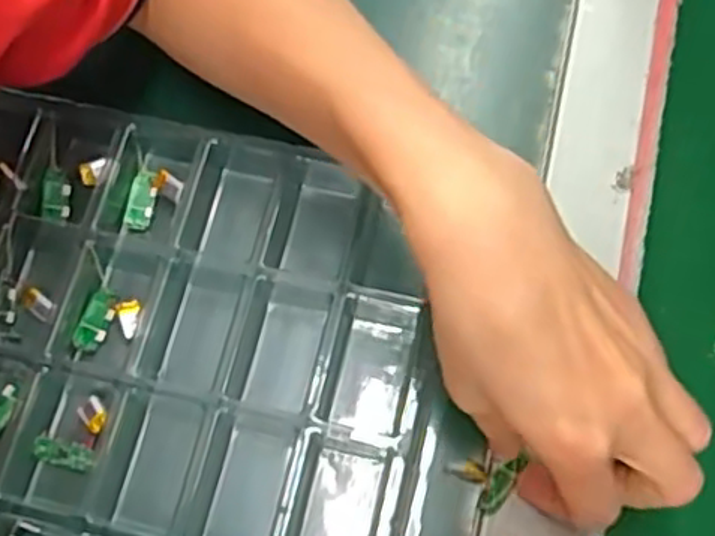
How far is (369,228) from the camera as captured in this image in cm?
39.5

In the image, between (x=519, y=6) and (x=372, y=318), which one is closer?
(x=372, y=318)

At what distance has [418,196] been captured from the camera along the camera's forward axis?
278mm

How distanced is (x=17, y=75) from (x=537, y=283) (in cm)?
21.4

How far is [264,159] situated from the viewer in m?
0.400

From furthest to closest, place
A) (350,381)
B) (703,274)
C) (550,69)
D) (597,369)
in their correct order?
(703,274) > (550,69) > (350,381) > (597,369)

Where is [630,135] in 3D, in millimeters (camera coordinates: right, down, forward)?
(126, -61, 404)

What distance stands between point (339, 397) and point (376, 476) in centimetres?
3.6

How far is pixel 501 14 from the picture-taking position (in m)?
0.426

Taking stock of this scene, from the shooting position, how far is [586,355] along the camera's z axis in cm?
27.8

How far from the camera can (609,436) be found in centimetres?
28.1

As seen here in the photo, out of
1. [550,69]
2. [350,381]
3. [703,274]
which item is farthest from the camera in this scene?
[703,274]

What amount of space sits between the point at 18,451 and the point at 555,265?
22.9 cm

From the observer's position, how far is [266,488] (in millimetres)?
360

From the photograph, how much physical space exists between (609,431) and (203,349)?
179mm

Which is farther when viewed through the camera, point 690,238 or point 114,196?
point 690,238

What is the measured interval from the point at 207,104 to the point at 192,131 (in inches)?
0.55

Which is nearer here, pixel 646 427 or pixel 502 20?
pixel 646 427

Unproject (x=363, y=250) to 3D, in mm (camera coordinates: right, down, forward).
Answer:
(3, -8, 395)

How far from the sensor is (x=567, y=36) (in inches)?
16.61

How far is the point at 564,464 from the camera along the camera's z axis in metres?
0.288

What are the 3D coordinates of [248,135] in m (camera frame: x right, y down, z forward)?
(-0.048, -0.058, 0.381)
